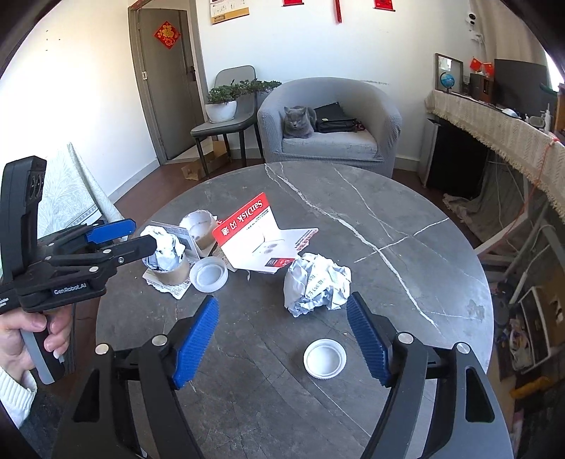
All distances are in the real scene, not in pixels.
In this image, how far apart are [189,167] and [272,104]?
1.07 m

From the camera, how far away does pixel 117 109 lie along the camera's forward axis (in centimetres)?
136.5

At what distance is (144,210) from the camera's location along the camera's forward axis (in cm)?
140.3

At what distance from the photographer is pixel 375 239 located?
23.4 centimetres

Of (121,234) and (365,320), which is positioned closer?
(365,320)

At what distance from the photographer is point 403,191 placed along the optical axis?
308 mm

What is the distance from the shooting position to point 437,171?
114.6cm

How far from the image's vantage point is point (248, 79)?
1.25 m

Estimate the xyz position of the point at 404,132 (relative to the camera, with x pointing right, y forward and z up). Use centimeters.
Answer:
(91.1, 128.5, 78.3)

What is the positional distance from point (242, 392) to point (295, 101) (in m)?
1.36

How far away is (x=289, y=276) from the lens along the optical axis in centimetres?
17.7

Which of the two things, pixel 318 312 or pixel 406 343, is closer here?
pixel 406 343

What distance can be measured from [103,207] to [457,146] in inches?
72.98

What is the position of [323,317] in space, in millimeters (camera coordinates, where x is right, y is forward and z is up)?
(36, 173, -67)

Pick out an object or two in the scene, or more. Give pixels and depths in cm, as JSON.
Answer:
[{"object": "white lid", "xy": [324, 358], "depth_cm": 14.4}]

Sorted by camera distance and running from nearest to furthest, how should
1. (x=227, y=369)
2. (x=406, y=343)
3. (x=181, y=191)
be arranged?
1. (x=406, y=343)
2. (x=227, y=369)
3. (x=181, y=191)

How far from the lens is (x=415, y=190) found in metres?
1.25

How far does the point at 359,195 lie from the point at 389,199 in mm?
46
